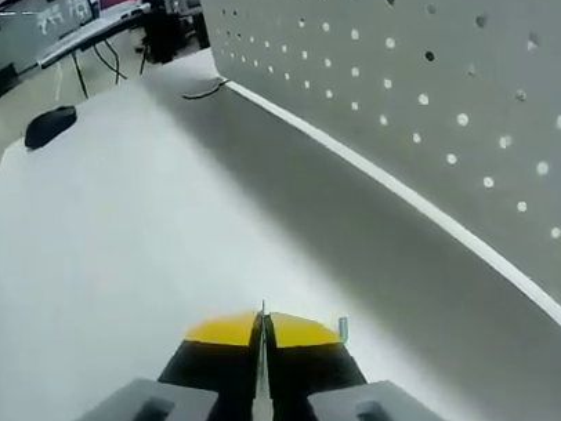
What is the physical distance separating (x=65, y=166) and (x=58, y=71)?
529.9 centimetres

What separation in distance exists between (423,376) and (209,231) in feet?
0.516

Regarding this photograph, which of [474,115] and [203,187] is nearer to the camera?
[474,115]

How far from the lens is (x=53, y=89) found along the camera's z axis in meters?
3.072

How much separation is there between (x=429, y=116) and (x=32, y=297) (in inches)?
11.64

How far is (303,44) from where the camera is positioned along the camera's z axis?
0.192 metres

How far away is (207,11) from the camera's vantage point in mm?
276

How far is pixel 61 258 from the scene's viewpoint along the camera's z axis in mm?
181

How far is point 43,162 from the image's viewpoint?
283 millimetres

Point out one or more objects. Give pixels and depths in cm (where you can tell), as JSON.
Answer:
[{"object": "white table", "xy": [116, 238], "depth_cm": 19.3}, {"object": "pegboard", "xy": [462, 44], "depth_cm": 9.9}, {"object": "dark cable", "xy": [202, 95]}, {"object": "hook assembly", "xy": [343, 325], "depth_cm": 14.0}]

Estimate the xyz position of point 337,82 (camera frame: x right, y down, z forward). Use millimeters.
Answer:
(41, -88, 187)

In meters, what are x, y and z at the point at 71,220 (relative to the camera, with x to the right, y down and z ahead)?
(-0.182, 0.014, 0.209)

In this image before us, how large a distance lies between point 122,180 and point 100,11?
0.752 metres

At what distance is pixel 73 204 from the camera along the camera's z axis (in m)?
0.222

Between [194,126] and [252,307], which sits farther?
[194,126]

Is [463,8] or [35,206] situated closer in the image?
[463,8]

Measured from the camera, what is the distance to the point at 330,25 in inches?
6.26

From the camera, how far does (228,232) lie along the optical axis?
0.189 m
